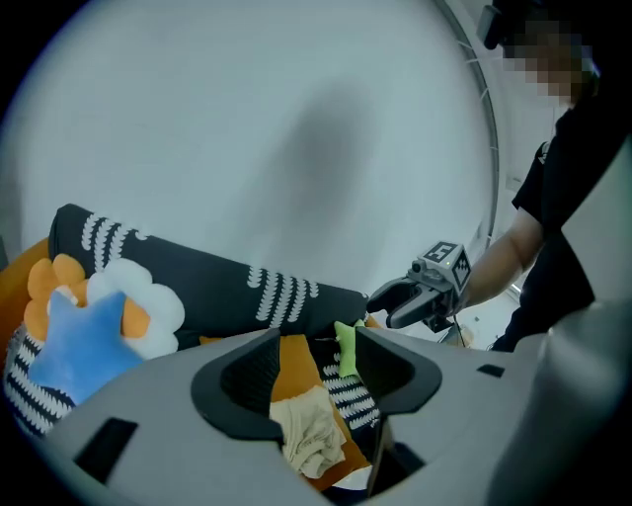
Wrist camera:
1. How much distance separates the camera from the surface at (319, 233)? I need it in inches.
22.9
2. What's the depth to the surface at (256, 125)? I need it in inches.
12.9
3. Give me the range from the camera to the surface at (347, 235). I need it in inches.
25.2
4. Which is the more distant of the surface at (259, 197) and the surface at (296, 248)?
surface at (296, 248)
